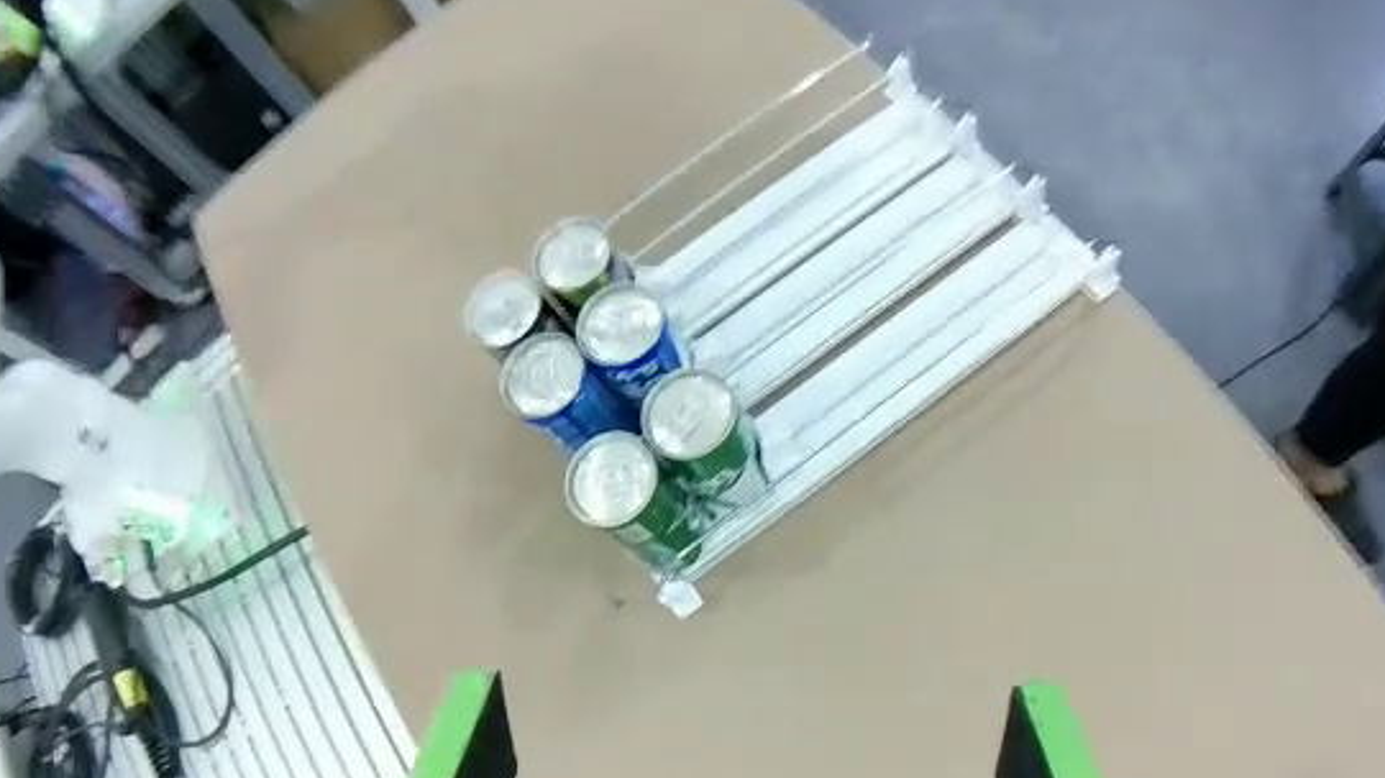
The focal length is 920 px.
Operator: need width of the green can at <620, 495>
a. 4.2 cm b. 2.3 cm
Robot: a
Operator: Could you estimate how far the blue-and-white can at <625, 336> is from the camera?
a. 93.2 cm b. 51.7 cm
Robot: b
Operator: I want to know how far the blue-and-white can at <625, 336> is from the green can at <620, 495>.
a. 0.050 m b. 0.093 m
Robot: b
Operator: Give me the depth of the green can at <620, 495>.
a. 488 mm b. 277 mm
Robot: a
